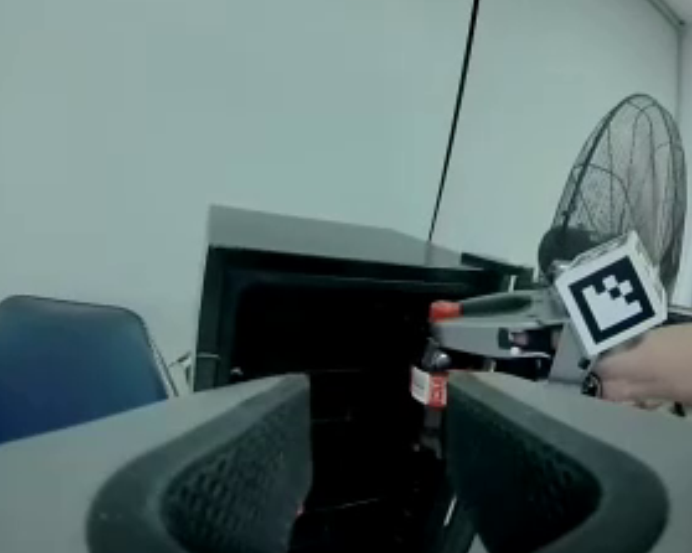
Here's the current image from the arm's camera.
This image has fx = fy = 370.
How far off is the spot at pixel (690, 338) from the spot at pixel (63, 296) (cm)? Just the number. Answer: 122.8
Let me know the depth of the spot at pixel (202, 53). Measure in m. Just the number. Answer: 0.831
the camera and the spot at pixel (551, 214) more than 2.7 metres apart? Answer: no
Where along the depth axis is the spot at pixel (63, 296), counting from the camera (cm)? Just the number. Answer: 90.3
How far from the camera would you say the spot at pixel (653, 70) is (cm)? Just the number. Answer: 154.0
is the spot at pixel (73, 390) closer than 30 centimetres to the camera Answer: no
